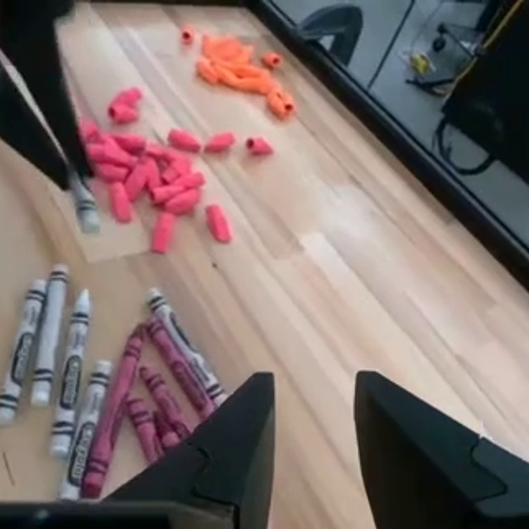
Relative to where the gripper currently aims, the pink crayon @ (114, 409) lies 8.2 centimetres to the left and 7.7 centimetres down.
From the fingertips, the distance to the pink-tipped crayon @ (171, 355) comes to 17.4 centimetres.
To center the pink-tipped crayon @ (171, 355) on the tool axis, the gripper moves 6.1 centimetres to the left and 6.6 centimetres down.
